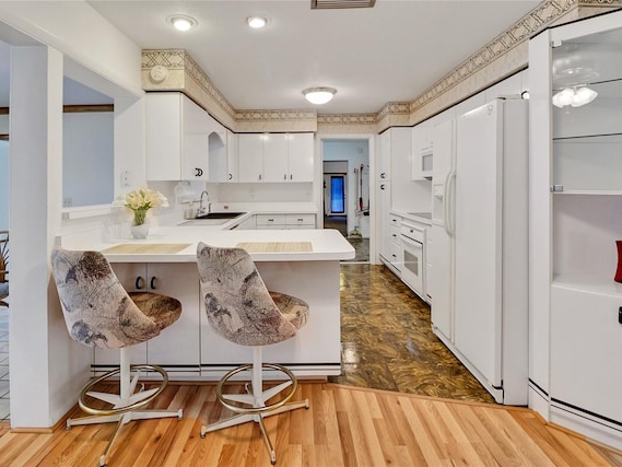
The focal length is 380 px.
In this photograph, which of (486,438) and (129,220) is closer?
(486,438)

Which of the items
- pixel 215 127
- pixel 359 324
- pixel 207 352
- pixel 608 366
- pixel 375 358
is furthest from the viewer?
pixel 215 127

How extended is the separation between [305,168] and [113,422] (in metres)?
4.42

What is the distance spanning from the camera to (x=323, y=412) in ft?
6.62

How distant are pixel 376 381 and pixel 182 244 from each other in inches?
58.2

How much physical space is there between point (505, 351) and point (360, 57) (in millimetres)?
2684

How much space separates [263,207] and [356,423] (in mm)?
4529

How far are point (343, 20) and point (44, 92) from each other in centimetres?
193

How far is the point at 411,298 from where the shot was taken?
165 inches

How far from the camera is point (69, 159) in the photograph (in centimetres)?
413

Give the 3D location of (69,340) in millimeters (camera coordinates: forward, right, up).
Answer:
(2099, -1351, -600)

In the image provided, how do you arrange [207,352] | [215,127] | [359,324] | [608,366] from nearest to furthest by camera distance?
[608,366], [207,352], [359,324], [215,127]

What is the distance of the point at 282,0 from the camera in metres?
2.37

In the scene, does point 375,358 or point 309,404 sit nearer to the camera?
point 309,404

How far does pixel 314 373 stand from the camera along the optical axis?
2310 mm

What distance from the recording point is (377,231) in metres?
5.88

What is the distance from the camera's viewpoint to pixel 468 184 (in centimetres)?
241

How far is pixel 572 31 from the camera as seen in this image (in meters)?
1.85

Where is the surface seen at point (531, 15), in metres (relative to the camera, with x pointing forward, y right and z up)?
(2.57, 1.51, 1.48)

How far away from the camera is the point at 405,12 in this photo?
2.54 m

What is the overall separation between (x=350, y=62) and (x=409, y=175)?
224cm

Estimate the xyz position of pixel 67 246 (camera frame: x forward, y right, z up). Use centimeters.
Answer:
(205, -133, -7)
